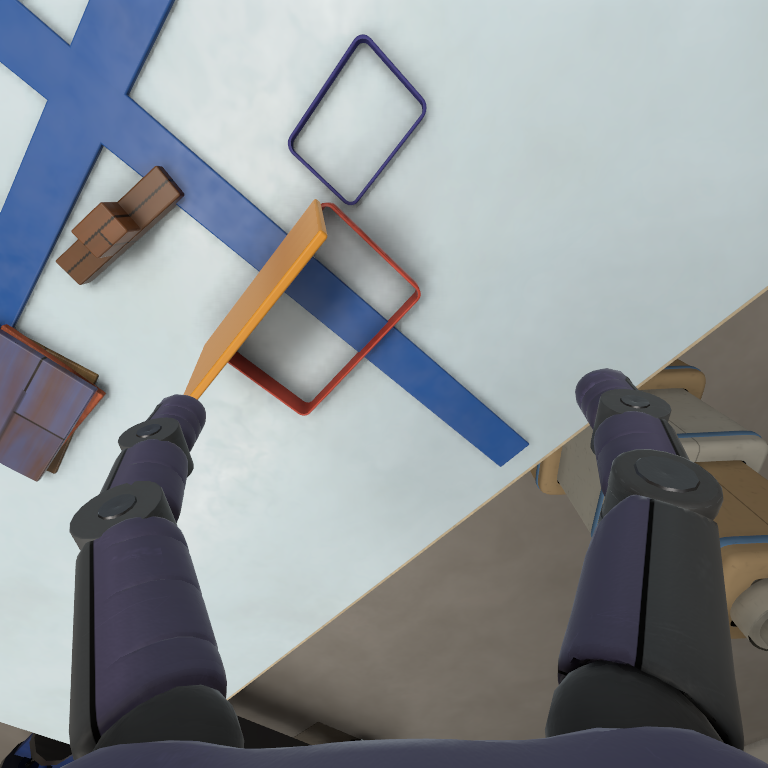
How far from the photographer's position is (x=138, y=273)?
40.5 centimetres

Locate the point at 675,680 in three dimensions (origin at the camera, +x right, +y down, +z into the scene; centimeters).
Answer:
(3.6, 3.6, 4.7)

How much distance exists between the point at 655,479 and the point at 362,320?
14.37 inches

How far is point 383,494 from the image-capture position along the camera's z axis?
0.54 metres

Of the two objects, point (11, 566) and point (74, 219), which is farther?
point (11, 566)

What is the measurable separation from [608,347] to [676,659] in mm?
462

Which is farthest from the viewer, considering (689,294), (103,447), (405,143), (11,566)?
(11,566)

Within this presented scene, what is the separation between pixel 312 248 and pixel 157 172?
21.4cm

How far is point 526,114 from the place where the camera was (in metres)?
0.35

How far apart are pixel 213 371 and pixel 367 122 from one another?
0.858 ft

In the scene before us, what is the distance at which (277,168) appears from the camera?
0.36 metres

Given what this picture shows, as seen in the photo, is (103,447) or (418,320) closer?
(418,320)

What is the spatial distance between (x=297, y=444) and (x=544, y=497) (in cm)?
140.9

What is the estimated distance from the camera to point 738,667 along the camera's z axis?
7.083ft

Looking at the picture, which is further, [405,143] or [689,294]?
[689,294]

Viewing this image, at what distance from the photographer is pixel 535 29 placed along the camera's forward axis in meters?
0.32

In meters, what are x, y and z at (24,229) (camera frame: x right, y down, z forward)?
(-0.357, -0.153, 0.380)

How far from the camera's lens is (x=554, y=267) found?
0.41m

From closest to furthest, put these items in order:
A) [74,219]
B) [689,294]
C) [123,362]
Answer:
[74,219], [689,294], [123,362]

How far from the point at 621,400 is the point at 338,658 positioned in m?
2.51

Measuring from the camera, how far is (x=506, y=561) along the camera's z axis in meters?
1.77

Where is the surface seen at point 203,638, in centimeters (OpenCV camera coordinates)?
(-2.9, 4.1, 6.2)

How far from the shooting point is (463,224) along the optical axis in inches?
15.20
